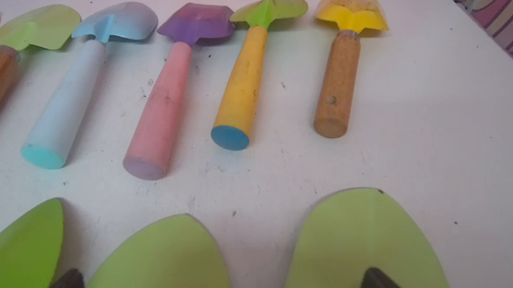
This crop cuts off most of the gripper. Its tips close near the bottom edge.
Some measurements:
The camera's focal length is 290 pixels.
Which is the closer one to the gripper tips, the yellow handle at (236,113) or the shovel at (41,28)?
the yellow handle
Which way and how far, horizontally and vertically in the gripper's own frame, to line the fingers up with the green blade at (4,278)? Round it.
left by 10 cm, down by 3 cm
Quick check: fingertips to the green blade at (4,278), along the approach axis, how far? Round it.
2 cm
